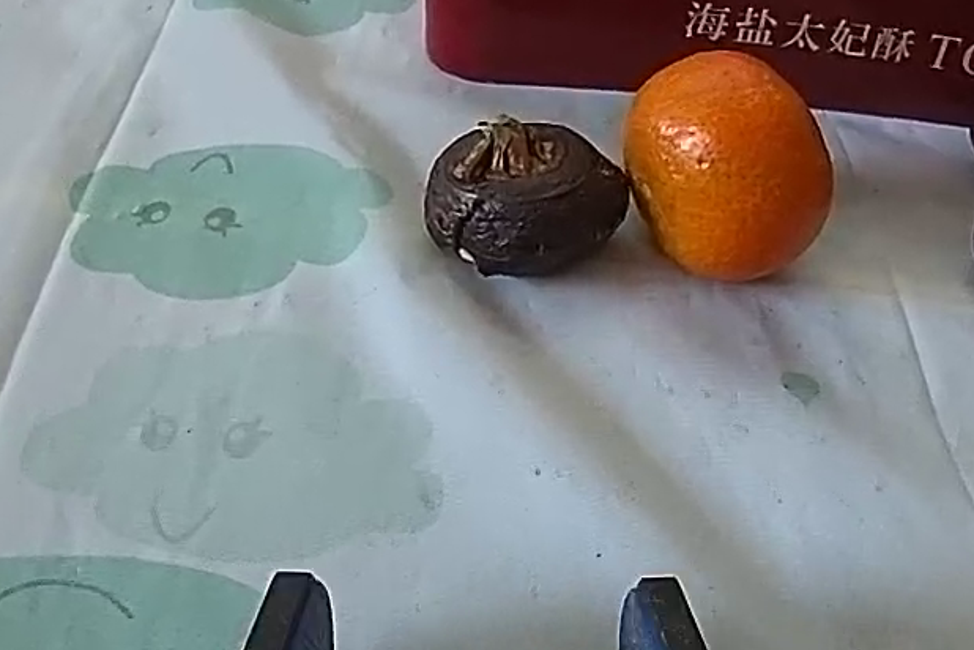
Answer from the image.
The width across the mandarin works out to 3.5 cm.
Measured from the camera, the mandarin is 15.5 cm away.
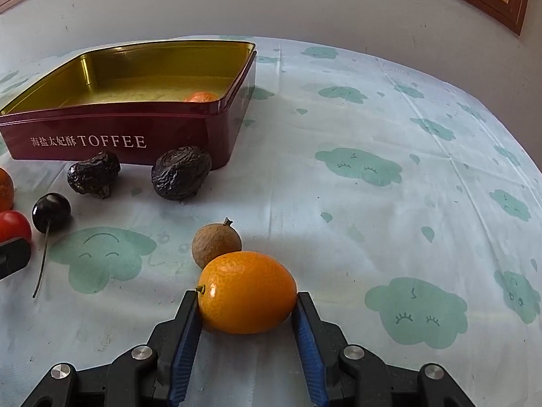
The width across the orange kumquat works out to 3.8 cm.
Measured from the camera, the orange kumquat is 10.2 cm away.
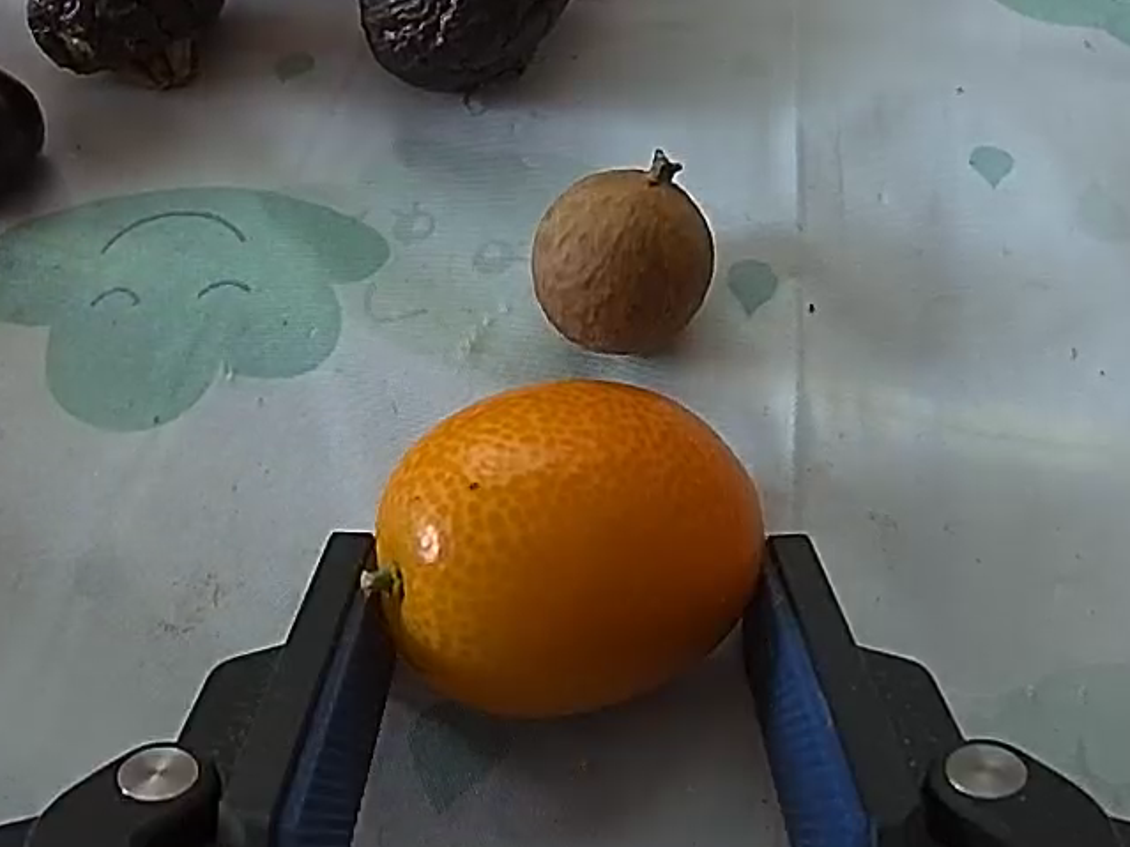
The width across the kumquat works out to 3.9 cm.
Measured from the camera, the kumquat is 10.2 cm away.
